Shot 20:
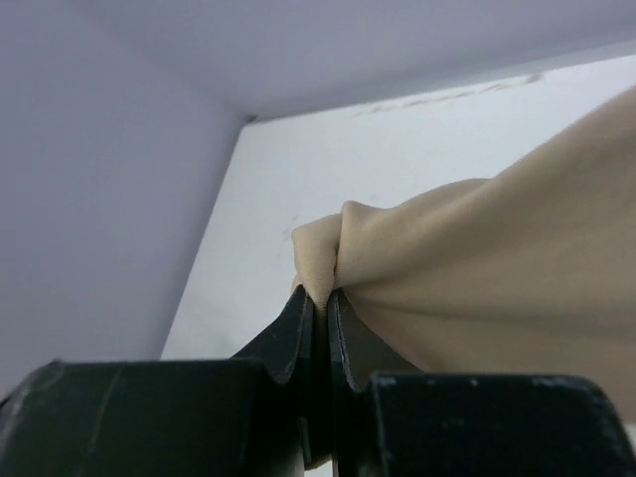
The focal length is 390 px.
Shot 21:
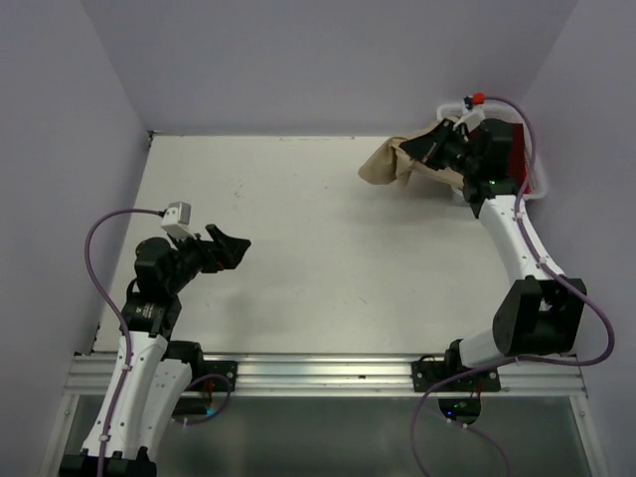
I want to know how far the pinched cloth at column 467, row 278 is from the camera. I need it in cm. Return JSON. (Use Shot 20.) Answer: {"estimate_cm": 16.0}
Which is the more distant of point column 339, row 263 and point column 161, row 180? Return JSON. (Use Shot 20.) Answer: {"estimate": "point column 161, row 180"}
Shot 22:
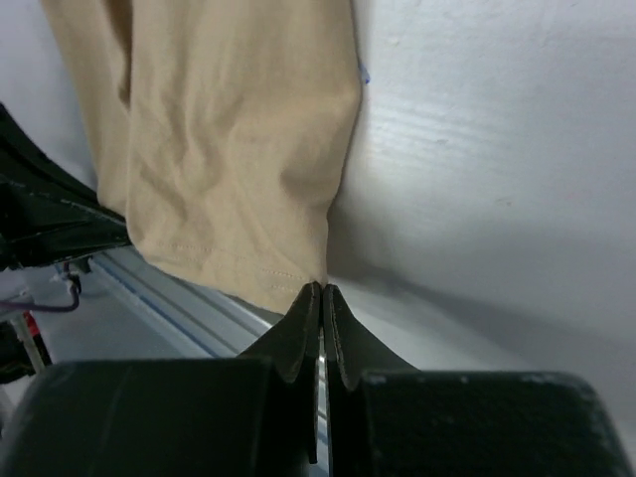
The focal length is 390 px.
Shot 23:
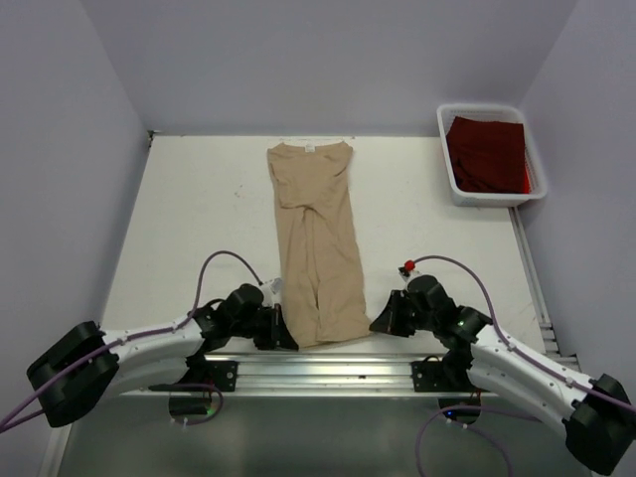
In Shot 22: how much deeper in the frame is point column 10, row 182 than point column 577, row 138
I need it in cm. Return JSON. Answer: {"estimate_cm": 12.9}
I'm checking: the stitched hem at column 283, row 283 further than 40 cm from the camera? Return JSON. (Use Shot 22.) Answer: {"estimate": false}
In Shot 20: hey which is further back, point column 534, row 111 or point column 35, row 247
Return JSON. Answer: {"estimate": "point column 35, row 247"}
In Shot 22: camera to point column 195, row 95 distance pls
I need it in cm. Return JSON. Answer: {"estimate_cm": 18.3}
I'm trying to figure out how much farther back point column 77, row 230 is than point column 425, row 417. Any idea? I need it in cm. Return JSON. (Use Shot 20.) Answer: {"estimate_cm": 71.5}
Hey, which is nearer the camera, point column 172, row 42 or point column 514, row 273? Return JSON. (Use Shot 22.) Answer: {"estimate": "point column 514, row 273"}
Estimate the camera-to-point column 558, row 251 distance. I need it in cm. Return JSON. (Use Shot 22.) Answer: {"estimate_cm": 11.7}
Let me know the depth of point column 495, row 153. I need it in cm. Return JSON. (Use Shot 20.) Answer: {"estimate_cm": 44.7}
